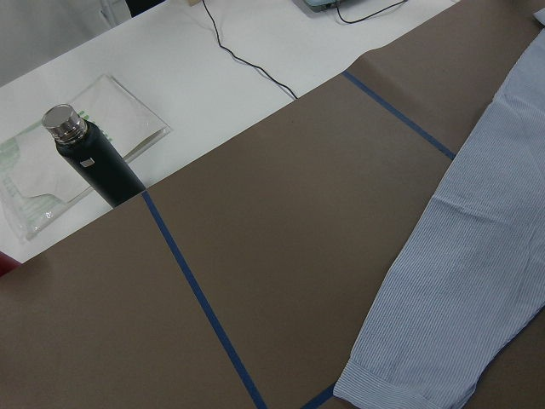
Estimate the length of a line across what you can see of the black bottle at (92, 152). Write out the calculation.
Actual size ≈ 6.5 cm
Edge pixels: (76, 169), (106, 140)
Size in the image = sqrt((106 - 76)^2 + (169 - 140)^2) = 42 px
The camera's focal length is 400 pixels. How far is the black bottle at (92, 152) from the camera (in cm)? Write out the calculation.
Distance = focal length * actual size / size in the image = 400 * 6.5 / 42 = 61.9 cm
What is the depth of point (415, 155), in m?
0.579
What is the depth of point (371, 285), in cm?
49.1
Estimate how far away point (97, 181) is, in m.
0.649
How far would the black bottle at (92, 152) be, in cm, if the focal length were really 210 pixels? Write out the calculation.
Distance = focal length * actual size / size in the image = 210 * 6.5 / 42 = 32.5 cm
